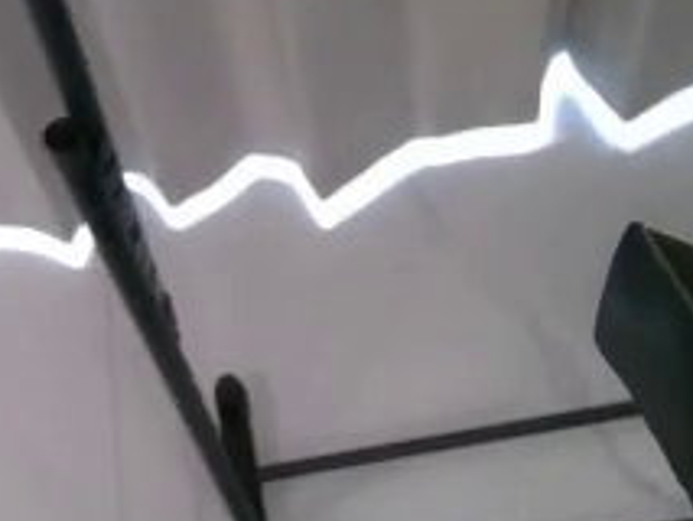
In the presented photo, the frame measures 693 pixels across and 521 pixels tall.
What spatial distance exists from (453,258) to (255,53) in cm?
34.7

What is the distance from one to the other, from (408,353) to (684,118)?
0.461 metres

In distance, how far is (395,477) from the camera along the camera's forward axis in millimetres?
1200

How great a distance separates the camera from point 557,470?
120.4cm

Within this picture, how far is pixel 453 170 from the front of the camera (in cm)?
140.5

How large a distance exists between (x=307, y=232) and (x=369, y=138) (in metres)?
0.142

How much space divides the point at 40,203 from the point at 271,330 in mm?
340

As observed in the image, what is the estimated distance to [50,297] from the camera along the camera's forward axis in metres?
1.323

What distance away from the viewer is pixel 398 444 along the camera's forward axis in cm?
121.8

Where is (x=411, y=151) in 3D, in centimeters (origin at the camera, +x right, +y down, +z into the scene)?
(7.6, -13.7, 140.2)

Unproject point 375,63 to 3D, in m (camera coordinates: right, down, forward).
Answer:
(0.029, -0.230, 1.290)

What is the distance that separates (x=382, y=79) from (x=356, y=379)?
0.361m

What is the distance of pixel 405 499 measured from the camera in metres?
1.186

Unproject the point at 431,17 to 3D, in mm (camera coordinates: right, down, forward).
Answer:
(89, -273, 1251)

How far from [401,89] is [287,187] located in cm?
19.0

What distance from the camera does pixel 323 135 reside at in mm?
1333

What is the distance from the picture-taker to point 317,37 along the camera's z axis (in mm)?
1228

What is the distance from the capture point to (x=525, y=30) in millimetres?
1286
